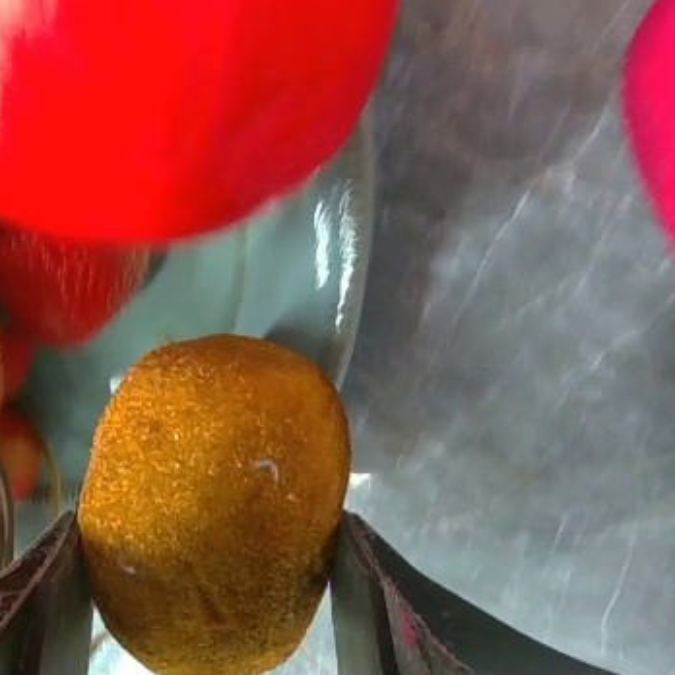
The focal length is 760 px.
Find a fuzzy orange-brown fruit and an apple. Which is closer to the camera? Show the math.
Fuzzy orange-brown fruit: at (212, 505), depth ≈ 12.3 cm
Apple: at (113, 80), depth ≈ 8.5 cm
Compare the depths: 8.5 < 12.3
Answer: apple
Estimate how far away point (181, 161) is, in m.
0.093
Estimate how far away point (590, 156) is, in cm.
13.8
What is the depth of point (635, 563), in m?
0.162
